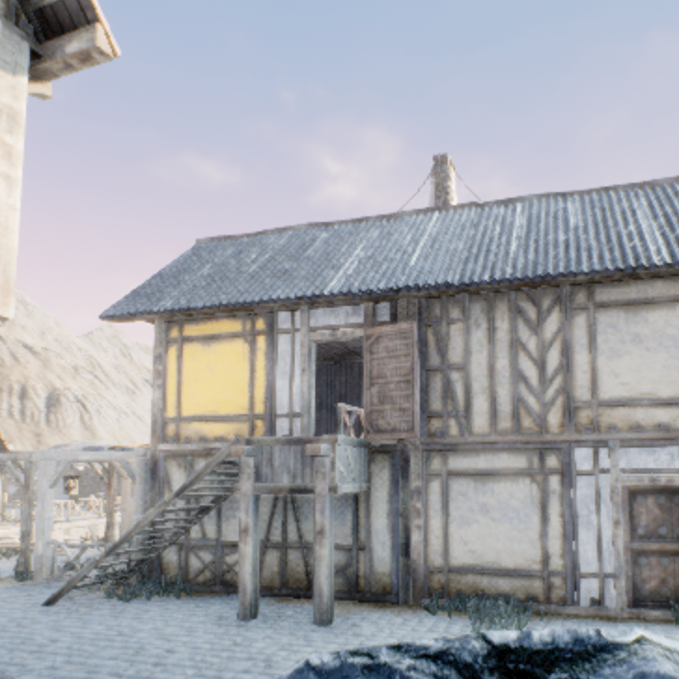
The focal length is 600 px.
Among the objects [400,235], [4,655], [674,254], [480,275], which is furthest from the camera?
[400,235]

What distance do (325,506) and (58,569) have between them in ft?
30.3

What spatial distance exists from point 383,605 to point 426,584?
2.90 ft

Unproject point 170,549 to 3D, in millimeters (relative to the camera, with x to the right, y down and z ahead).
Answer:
(-3533, 4496, 12572)

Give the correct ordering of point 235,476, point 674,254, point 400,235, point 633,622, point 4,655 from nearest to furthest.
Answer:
point 4,655
point 633,622
point 674,254
point 235,476
point 400,235

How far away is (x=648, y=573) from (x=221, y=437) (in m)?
8.59

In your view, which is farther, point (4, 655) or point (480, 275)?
point (480, 275)

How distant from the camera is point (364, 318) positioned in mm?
12007

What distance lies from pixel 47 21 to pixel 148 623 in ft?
27.5

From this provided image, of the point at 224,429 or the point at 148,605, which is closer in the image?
the point at 148,605

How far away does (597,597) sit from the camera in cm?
935

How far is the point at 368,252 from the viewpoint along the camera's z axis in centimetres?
1338

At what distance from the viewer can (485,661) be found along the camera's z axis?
266cm

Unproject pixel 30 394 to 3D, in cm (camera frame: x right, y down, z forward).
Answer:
(-3889, 757, 7983)

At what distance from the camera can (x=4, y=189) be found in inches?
262

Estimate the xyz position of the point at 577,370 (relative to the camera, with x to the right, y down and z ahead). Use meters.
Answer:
(4.28, 0.57, 10.32)

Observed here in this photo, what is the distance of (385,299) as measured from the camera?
1172cm

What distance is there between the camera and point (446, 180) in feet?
61.4

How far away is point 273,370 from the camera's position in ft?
41.2

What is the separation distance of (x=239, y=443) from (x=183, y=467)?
312 centimetres

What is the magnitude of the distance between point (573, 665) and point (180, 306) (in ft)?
38.2

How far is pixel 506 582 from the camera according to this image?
9952mm

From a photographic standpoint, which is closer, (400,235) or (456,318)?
(456,318)
